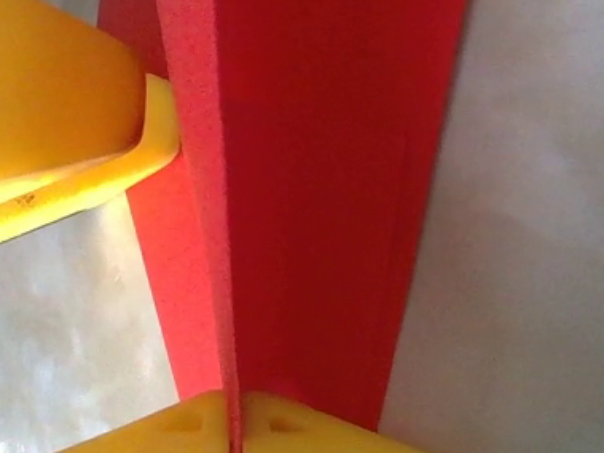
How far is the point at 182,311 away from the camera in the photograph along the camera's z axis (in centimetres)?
11.7

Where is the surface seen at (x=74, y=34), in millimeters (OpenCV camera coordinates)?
(-31, -26, 81)

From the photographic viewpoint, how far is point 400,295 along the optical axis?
3.27 inches

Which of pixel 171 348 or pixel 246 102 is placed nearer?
pixel 246 102

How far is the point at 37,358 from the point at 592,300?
14.9cm

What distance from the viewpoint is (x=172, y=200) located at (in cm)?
11.7

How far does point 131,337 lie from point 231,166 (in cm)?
6.7

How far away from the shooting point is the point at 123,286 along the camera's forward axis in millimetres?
135

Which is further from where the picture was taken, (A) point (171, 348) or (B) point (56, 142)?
(A) point (171, 348)

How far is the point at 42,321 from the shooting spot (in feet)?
0.550

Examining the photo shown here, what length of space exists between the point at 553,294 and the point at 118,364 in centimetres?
9.8

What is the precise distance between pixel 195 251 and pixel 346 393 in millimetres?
40

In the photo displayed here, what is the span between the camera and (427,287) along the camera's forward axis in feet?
0.269

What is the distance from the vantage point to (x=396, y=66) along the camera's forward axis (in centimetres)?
7.7

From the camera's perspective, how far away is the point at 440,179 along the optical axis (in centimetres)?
8.0

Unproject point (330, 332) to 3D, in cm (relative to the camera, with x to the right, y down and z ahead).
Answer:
(0.4, 1.4, 8.5)

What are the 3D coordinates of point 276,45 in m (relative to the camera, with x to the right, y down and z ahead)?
(-0.003, -0.023, 0.079)

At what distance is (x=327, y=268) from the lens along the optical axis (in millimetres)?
84

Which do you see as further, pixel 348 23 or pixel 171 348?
pixel 171 348

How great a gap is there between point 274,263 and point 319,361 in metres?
0.014

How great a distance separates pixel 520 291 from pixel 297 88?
3.6 centimetres
